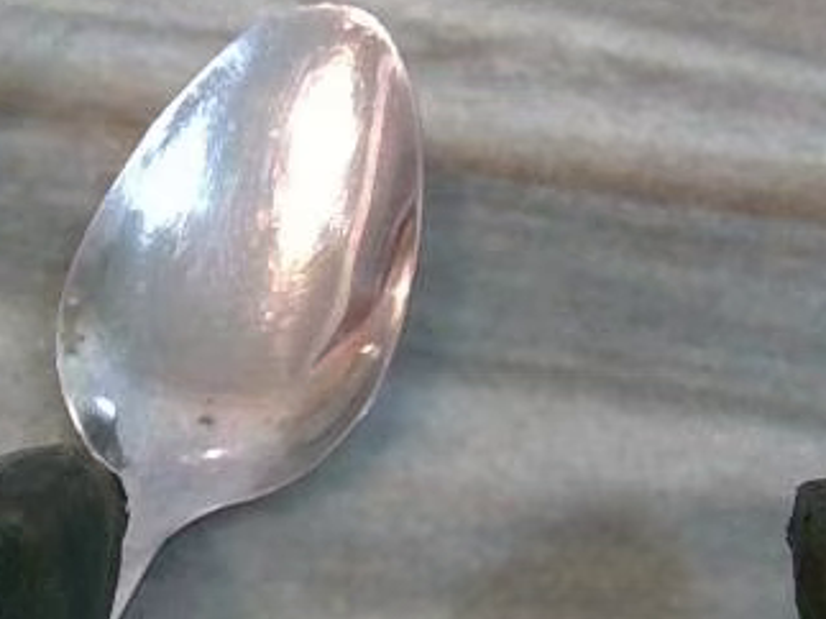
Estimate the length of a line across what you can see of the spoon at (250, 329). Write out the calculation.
Physical size: about 3.9 cm
Opposite edges: (79, 243), (376, 392)
Apparent size = sqrt((376 - 79)^2 + (392 - 243)^2) = 332 px
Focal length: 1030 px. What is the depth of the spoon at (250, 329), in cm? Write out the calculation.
Distance from the camera = focal length * physical size / apparent size = 1030 * 3.9 / 332 = 12.1 cm
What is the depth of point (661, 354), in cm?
13.2
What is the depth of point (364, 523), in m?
0.115
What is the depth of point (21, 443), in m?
0.115
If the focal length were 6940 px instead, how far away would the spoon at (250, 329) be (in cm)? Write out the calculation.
Distance from the camera = focal length * physical size / apparent size = 6940 * 3.9 / 332 = 81.5 cm
